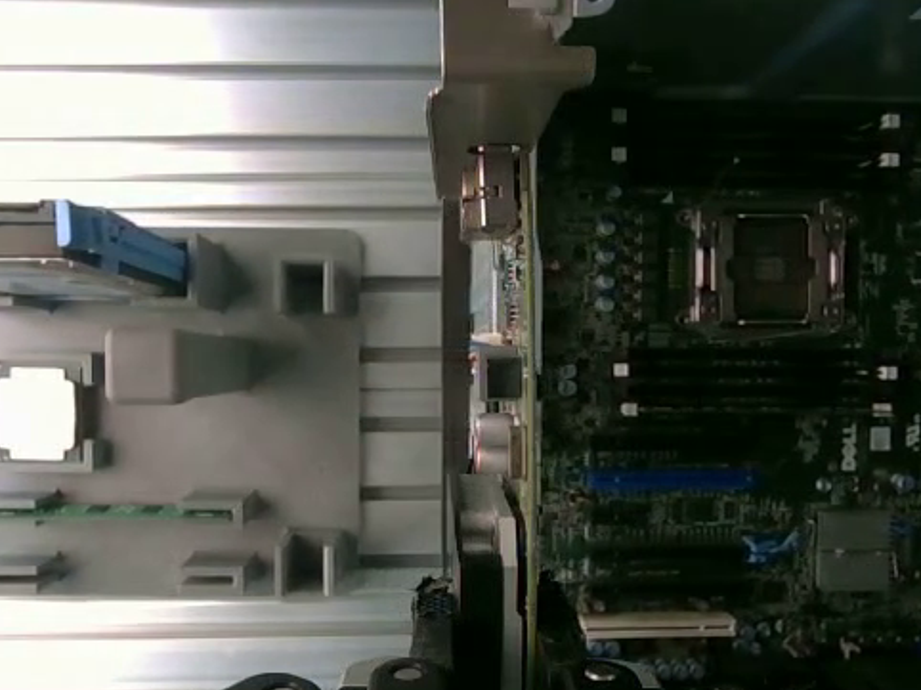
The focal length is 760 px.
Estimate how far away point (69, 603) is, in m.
0.431
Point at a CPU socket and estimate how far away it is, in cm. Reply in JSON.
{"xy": [767, 257], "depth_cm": 41.3}
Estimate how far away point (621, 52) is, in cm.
34.3
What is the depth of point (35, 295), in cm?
38.5
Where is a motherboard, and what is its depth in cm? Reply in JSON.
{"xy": [774, 306], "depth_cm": 41.4}
